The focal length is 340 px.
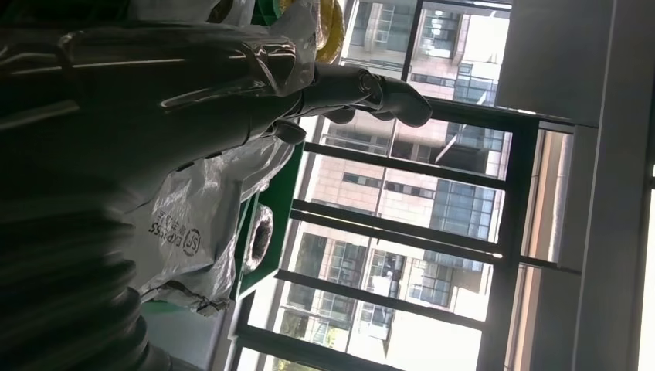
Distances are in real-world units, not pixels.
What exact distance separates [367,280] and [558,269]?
1374 millimetres

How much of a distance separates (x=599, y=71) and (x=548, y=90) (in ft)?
1.170

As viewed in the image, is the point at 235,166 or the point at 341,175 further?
the point at 341,175

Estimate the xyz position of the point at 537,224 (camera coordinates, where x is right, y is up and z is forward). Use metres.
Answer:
(1.572, -0.268, 2.481)

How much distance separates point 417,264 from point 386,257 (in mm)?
248

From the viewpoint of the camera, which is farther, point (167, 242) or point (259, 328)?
point (259, 328)

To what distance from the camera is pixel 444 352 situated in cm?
251.4

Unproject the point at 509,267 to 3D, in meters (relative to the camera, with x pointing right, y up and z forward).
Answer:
(1.339, -0.580, 2.437)

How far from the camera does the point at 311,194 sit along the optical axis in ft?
9.785

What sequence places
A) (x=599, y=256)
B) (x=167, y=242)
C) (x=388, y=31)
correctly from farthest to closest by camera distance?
(x=388, y=31) > (x=599, y=256) > (x=167, y=242)

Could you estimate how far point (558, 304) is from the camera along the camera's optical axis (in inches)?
89.82

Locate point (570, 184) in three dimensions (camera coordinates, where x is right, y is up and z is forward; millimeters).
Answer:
(1763, 31, 2397)

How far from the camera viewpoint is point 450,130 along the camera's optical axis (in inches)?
110.12

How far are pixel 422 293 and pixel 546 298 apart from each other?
0.839 m

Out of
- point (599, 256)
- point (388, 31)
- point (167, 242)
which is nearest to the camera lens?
point (167, 242)

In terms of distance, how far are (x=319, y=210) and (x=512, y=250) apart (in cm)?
153.1

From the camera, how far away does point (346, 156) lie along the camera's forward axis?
2.970 metres

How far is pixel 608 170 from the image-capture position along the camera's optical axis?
2.251 meters

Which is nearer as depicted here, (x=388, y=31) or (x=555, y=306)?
(x=555, y=306)

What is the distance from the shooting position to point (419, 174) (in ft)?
9.203

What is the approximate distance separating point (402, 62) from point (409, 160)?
37.94 inches

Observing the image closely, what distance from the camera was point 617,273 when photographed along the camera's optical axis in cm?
211.8

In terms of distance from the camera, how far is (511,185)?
2555 mm
